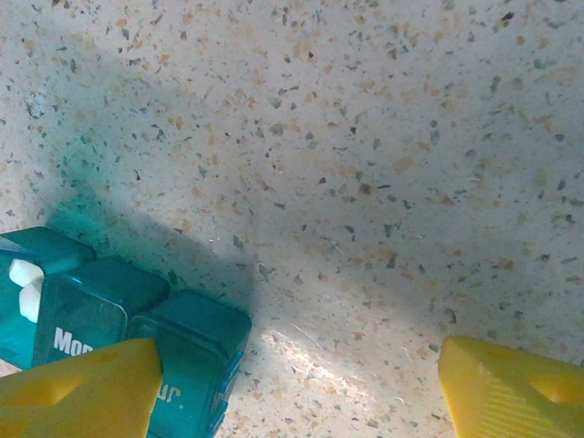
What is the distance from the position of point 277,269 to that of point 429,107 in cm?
6.0

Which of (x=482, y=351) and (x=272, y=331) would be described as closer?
(x=482, y=351)

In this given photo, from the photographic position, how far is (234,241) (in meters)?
0.108

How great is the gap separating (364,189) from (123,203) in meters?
0.077

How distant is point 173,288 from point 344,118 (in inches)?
2.97

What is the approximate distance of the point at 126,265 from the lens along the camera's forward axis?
11.4cm

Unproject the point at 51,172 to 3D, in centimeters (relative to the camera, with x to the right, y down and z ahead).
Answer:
(-8.2, -1.7, 12.0)

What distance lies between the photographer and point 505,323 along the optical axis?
94 millimetres

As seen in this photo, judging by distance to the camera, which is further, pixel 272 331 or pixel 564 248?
pixel 272 331

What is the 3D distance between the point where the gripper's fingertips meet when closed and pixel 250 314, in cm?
2.5

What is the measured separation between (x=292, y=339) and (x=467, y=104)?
81 mm

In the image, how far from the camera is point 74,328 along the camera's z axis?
0.099 metres

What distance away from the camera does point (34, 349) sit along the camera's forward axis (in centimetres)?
10.5

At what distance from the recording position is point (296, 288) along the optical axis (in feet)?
0.349

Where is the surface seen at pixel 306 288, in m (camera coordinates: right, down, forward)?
(0.004, 0.019, 0.106)

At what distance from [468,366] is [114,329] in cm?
8.9

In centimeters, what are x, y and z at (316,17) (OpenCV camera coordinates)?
(0.6, -5.3, 9.1)

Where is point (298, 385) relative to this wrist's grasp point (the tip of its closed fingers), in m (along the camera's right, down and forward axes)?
(0.000, 0.017, 0.019)

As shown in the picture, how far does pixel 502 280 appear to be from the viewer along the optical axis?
0.092 meters

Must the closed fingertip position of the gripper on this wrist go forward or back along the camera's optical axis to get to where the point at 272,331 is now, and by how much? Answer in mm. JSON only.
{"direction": "forward", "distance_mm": 18}

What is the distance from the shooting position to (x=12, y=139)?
0.121 metres

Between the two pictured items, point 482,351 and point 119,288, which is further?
point 119,288

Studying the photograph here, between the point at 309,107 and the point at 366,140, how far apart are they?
18 mm

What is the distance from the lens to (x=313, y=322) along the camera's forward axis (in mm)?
107

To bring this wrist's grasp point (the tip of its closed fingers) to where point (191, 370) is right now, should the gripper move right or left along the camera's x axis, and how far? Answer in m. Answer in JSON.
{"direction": "left", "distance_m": 0.028}
